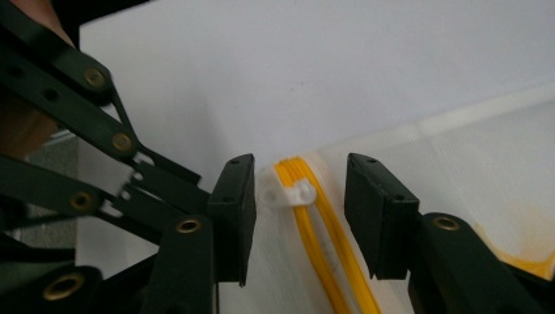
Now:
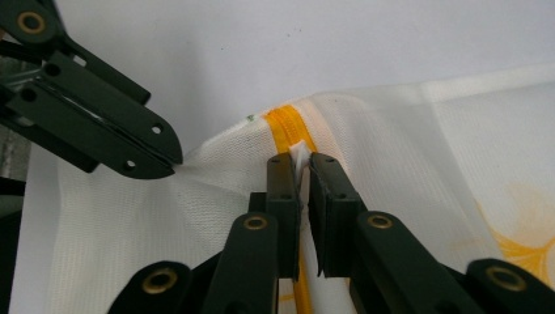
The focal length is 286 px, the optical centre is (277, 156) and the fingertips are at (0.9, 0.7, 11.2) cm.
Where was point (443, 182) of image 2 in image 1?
[448, 208]
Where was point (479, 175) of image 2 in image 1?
[480, 199]
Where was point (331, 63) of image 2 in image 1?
[334, 110]
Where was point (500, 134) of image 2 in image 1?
[494, 158]
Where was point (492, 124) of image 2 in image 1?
[486, 151]
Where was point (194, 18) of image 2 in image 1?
[207, 83]
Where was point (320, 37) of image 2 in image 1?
[320, 87]
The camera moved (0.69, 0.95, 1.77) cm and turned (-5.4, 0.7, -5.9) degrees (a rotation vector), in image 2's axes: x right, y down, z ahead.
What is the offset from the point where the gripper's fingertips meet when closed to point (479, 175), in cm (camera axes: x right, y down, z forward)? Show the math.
Match in image 1: (480, 199)
Lens distortion: small
Corrected for the turn = (480, 199) rotated by (5.4, -0.7, 5.9) degrees = (468, 191)
Disparity in y = 191 - 175 = 16 px
Pixels from centre = 191 - 156 = 35 px
Depth = (focal length * move down - pixels from centre * move ahead) / disparity = (286 * 0.95 - 35 * 1.77) / 16 = (271.7 - 61.95) / 16 = 209.75 / 16 = 13.1 cm
Right of the camera ~ 9.4 cm
Down from the camera ~ 0.9 cm
From the fingertips = (right, down, depth) - fingertips = (9.4, 0.9, 13.1) - (0.9, 0.7, 11.2) = (8.5, 0.2, 1.9) cm
Would closing now pinch that exact spot? no
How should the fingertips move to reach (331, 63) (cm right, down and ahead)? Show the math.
Match in image 1: (334, 110)
Lens distortion: small
Corrected for the turn = (334, 110) rotated by (5.4, -0.7, 5.9) degrees = (337, 88)
Disparity in y = 88 - 63 = 25 px
Pixels from centre = 88 - 156 = -68 px
Depth = (focal length * move down - pixels from centre * move ahead) / disparity = (286 * 0.95 - (-68) * 1.77) / 25 = (271.7 - (-120.36)) / 25 = 392.06 / 25 = 15.7 cm
Right of the camera = (x - centre x) * depth / focal length = (331 - 277) * 15.7 / 286 = 3.0 cm
Down from the camera = (y - centre y) * depth / focal length = (63 - 156) * 15.7 / 286 = -5.1 cm
From the fingertips = (right, down, depth) - fingertips = (3.0, -5.1, 15.7) - (0.9, 0.7, 11.2) = (2.1, -5.8, 4.5) cm
Would closing now pinch that exact spot? no
